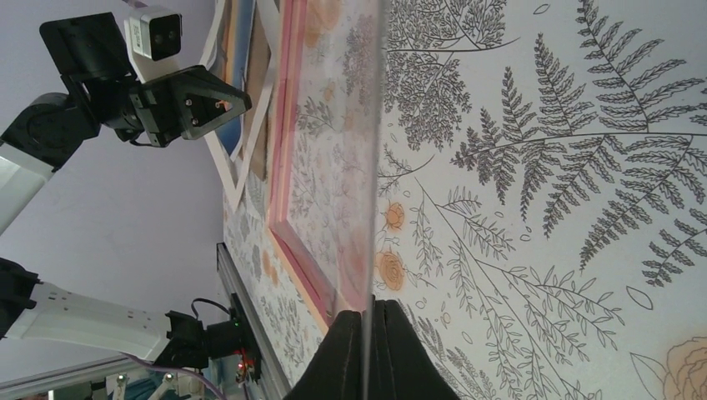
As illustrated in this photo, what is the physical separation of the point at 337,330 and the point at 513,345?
12.8 centimetres

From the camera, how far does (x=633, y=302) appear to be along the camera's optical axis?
12.4 centimetres

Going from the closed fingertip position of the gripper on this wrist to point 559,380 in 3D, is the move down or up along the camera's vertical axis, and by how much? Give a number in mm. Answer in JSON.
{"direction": "down", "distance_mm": 41}

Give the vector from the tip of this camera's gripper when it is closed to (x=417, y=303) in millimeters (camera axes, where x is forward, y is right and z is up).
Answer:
(134, 38, -31)

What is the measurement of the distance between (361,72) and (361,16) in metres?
0.04

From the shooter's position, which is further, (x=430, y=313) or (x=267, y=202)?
(x=267, y=202)

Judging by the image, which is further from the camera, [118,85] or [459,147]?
[118,85]

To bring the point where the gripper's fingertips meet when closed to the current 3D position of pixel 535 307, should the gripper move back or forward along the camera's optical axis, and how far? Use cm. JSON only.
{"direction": "forward", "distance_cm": 6.1}

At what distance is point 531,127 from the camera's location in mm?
153

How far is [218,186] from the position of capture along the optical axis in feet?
2.86

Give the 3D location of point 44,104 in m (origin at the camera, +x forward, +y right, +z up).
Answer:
(0.374, -0.328, 0.104)

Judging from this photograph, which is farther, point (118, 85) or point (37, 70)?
point (37, 70)

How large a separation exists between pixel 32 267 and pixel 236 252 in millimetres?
435

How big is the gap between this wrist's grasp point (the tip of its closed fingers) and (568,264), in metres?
0.10

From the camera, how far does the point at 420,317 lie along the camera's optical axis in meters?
0.23

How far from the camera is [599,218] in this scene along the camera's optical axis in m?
0.13

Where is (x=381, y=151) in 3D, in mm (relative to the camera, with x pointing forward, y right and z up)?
(252, 18, 36)

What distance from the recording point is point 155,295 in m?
0.89

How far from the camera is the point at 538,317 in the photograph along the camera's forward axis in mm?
156

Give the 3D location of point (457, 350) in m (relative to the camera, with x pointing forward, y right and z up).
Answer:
(0.200, 0.057, -0.083)

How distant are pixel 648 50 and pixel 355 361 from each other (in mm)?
133

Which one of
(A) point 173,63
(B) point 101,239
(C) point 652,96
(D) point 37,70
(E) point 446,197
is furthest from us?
(B) point 101,239

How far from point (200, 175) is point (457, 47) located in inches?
30.71

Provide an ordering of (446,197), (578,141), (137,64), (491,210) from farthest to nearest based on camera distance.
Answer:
(137,64)
(446,197)
(491,210)
(578,141)

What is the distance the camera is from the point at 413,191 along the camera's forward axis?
225 mm

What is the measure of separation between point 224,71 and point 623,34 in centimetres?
69.7

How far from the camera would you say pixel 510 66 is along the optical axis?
0.523ft
